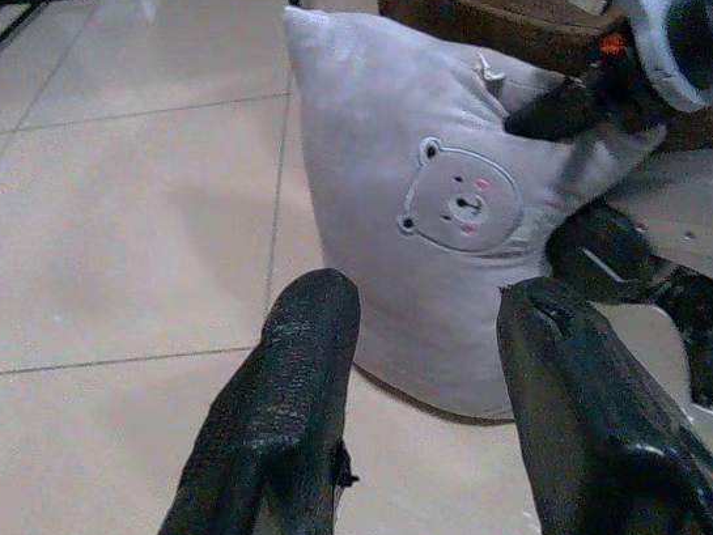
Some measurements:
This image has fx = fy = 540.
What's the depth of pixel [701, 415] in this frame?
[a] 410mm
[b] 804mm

[a]

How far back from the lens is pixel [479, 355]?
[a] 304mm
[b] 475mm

[b]

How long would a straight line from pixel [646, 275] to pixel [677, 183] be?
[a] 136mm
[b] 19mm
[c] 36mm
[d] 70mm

[d]

